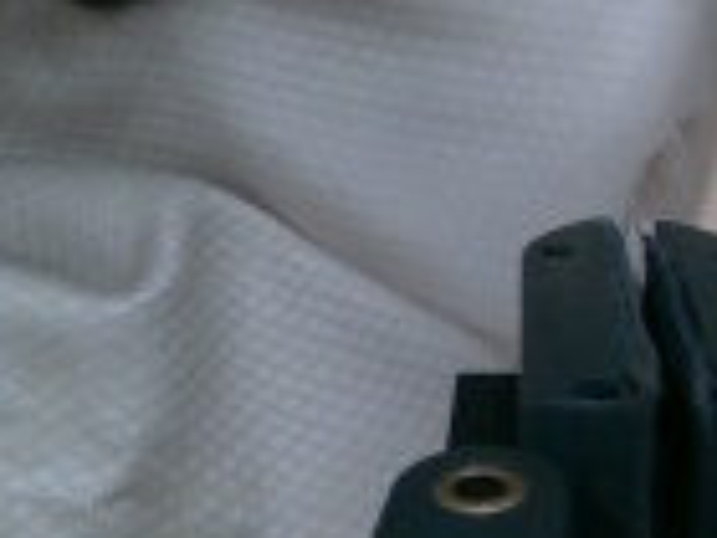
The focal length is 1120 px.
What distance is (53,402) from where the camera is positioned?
0.549ft

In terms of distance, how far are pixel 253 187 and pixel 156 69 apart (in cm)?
2.4

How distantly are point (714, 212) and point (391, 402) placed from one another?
0.067 m

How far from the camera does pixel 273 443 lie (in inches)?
6.65

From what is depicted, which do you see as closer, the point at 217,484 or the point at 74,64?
the point at 217,484

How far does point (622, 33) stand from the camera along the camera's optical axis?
16.6cm

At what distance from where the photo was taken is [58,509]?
16.0 centimetres

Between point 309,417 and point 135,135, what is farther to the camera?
point 135,135

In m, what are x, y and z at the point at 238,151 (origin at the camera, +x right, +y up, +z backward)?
(-0.018, 0.019, -0.185)

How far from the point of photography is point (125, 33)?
0.188 meters

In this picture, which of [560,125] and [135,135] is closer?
[560,125]

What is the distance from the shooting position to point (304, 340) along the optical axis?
17.4 centimetres

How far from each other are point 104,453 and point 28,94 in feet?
0.206

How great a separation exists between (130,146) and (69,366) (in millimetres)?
42

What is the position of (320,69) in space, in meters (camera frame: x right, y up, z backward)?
(-0.005, 0.032, -0.180)

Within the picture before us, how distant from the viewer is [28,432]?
0.165m

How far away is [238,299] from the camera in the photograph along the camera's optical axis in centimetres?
17.6

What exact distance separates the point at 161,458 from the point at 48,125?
0.200 ft

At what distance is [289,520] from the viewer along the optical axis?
0.538 ft

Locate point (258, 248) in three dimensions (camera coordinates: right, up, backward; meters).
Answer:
(-0.015, 0.003, -0.179)

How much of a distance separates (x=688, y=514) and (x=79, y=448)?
108 mm
